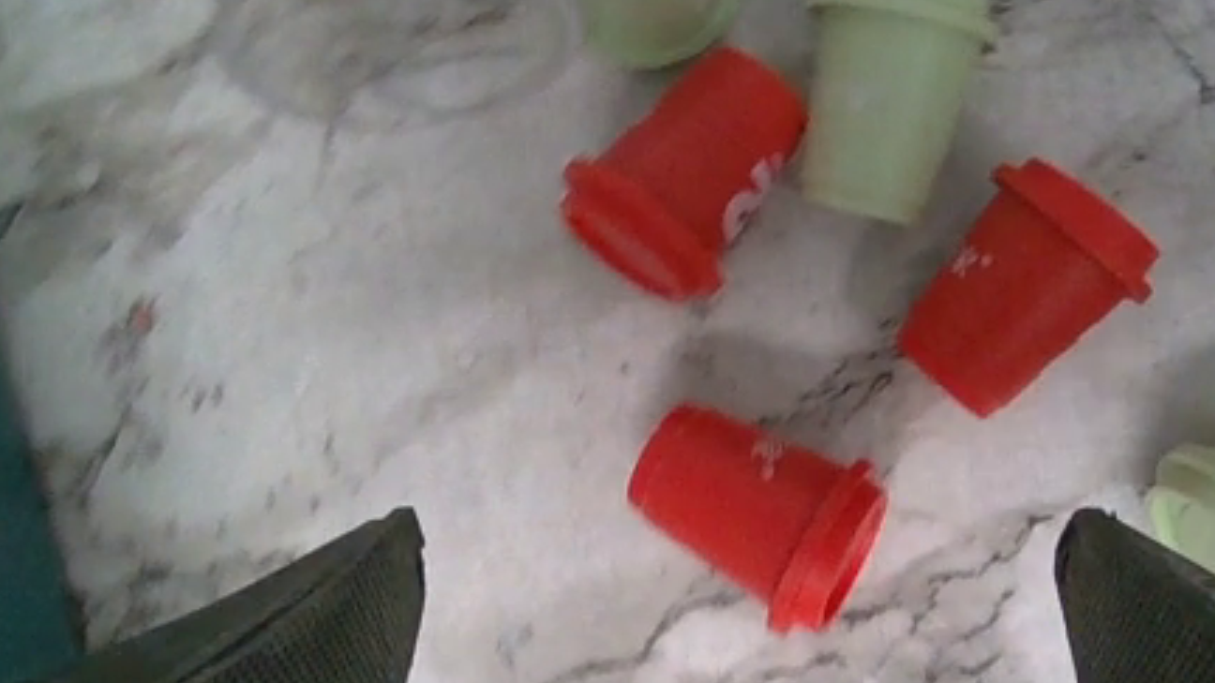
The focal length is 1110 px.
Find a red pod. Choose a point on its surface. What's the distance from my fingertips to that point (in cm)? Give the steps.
Where the fingertips would meet: pixel (715, 548), depth ~ 14.9 cm
Red pod: pixel (1047, 259), depth ~ 19.3 cm
Ahead = object depth - fingertip depth = 19.3 - 14.9 = 4.4 cm
Right of the fingertips ~ 5.6 cm
Down from the fingertips ~ -4.5 cm
Total distance = sqrt(ahead**2 + right**2 + down**2) = sqrt(4.4**2 + 5.6**2 + (-4.5)**2) = 8.4 cm
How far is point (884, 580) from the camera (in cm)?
22.6
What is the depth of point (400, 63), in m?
0.233
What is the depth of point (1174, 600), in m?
0.111
